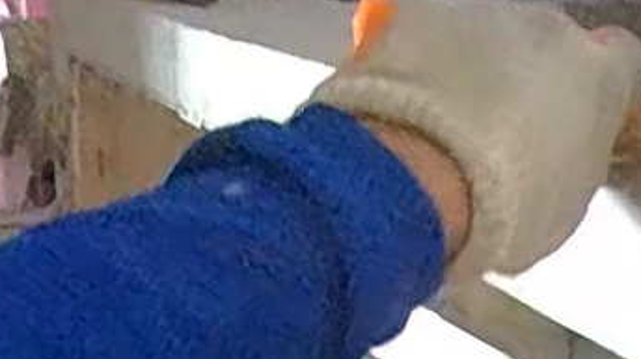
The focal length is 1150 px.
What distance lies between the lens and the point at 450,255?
0.338 metres

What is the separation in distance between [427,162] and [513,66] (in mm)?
49

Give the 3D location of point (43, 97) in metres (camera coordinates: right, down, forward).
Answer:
(-0.413, -0.122, 1.689)

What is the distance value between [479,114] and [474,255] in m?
0.042

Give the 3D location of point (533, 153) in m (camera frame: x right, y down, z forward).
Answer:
(0.062, -0.008, 0.355)

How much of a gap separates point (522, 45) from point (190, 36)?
0.549 metres

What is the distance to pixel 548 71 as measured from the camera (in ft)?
1.211

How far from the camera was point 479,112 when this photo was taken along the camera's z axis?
0.350 metres

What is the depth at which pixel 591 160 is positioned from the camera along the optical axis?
1.247 feet

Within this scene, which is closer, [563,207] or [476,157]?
[476,157]

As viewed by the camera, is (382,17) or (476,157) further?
(382,17)

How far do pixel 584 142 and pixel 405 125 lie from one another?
64 millimetres

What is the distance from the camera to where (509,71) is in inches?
14.28

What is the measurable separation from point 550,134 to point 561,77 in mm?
22

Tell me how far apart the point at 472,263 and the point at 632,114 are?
0.104m

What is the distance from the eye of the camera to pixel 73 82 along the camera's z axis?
1.327 m

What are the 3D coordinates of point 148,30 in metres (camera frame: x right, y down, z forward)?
(-0.150, -0.131, 0.997)

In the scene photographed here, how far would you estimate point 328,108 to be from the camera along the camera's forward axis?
344mm

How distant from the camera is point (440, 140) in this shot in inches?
13.38

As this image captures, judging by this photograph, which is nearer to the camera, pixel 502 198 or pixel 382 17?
pixel 502 198

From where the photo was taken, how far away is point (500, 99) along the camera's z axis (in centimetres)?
35.6
